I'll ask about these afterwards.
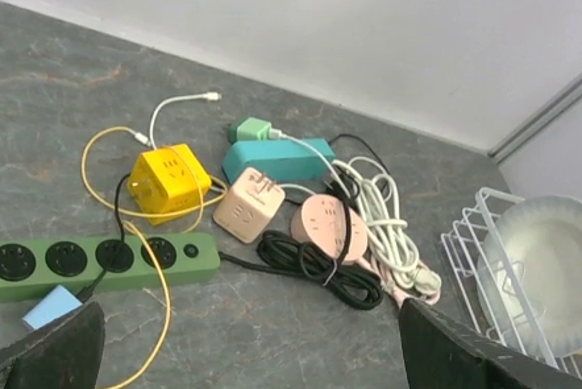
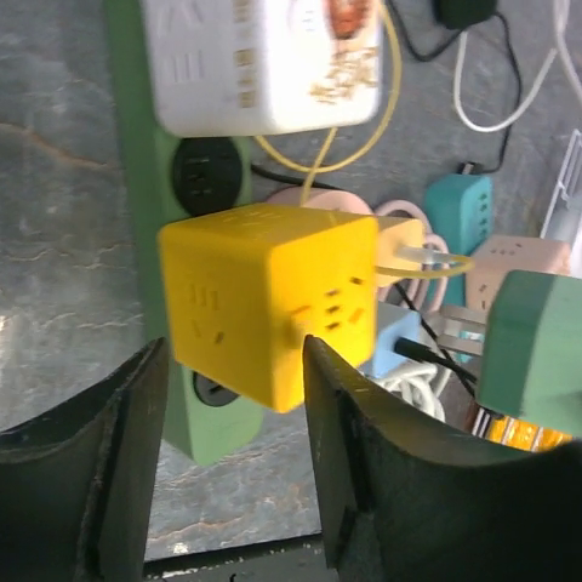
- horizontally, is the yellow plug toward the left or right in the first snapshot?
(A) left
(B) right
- A
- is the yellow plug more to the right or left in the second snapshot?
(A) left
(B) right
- B
